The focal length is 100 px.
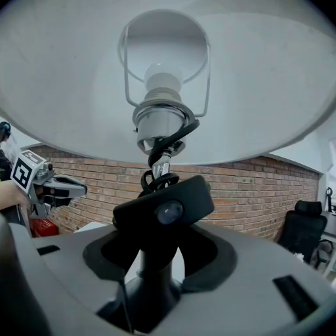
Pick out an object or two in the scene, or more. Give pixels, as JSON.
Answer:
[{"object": "bulb", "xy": [162, 84]}]

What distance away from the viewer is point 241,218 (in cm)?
68.7

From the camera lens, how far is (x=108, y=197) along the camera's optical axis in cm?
68.2

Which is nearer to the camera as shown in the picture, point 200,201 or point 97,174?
point 200,201

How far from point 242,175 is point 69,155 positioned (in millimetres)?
1571

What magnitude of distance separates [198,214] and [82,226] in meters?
1.11

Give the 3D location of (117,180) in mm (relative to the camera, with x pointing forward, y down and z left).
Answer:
(696, 93, 381)

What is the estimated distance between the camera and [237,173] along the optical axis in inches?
28.33

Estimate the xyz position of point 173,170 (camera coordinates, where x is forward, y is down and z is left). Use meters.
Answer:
(0.711, 0.021, -0.036)

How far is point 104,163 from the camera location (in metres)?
0.70

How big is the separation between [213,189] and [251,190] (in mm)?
381

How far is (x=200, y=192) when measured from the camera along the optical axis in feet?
0.25

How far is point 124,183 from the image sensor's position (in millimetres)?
695

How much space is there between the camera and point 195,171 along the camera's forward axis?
71.3cm

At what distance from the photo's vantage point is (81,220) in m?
0.65

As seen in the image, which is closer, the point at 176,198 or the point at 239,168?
the point at 176,198

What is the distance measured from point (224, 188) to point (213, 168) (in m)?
0.18
